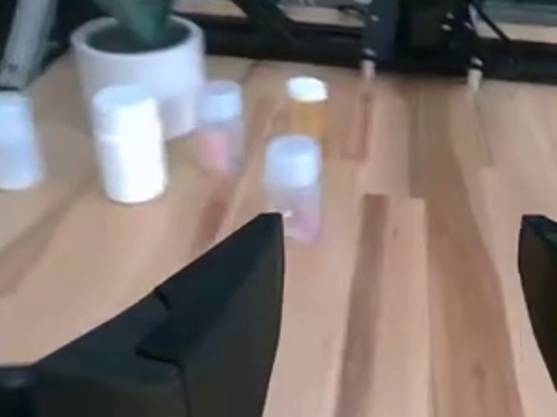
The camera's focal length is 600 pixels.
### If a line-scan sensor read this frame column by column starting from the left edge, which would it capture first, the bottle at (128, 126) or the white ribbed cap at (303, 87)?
The bottle.

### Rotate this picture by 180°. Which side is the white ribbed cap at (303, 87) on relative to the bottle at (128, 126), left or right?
Left.

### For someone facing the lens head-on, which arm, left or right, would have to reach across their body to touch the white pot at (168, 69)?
Left.

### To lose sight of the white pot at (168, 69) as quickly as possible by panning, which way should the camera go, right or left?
Right.

